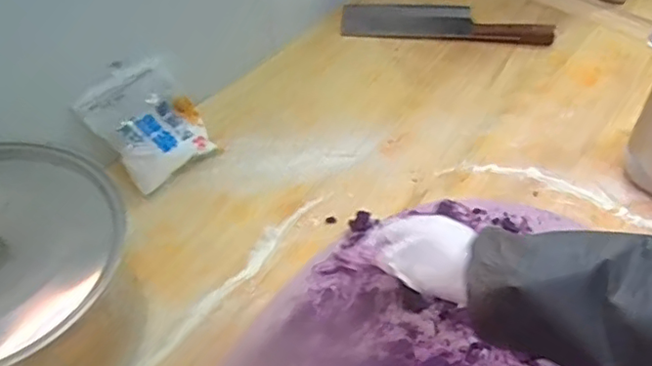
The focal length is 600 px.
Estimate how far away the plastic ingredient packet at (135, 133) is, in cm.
67.9
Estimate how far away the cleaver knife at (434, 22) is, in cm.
93.6
